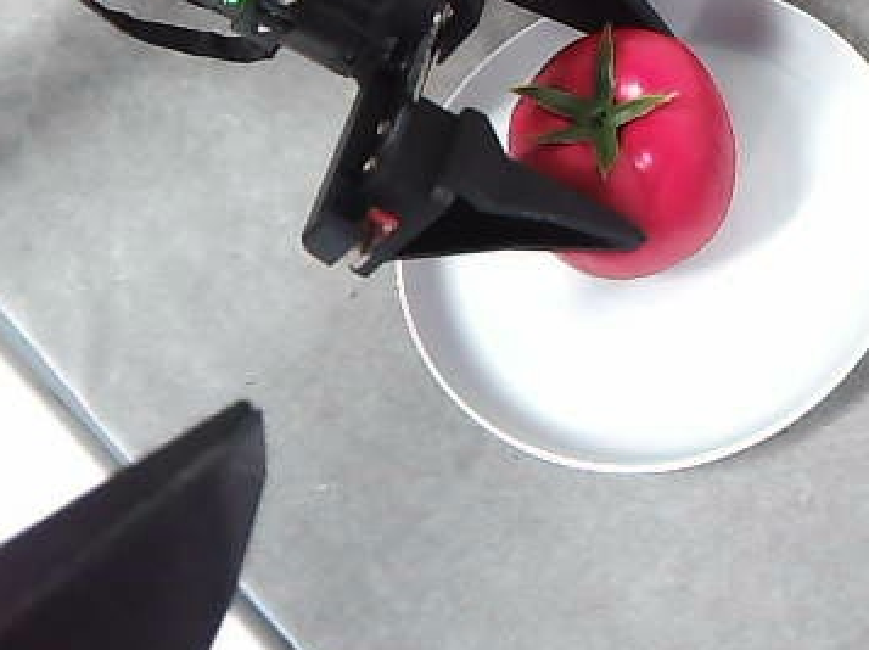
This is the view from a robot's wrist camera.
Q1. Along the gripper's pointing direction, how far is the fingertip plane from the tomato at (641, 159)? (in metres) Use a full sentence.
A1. Along where the gripper points, the separation between its tips and the tomato at (641, 159) is 0.202 metres.

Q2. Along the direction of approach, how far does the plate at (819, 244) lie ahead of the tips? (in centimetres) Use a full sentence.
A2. The gripper's remaining advance to be level with the plate at (819, 244) is 23.4 centimetres.

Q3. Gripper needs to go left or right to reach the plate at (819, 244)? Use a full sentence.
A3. To reach the plate at (819, 244), the hand has to go right.

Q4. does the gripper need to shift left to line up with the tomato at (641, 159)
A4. Nope

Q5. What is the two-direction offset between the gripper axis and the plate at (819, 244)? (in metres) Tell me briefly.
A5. Move 0.075 metres right and 0.087 metres down.

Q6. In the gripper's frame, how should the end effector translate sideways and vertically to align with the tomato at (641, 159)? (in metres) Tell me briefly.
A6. Move the gripper 0.013 metres right and 0.044 metres down.

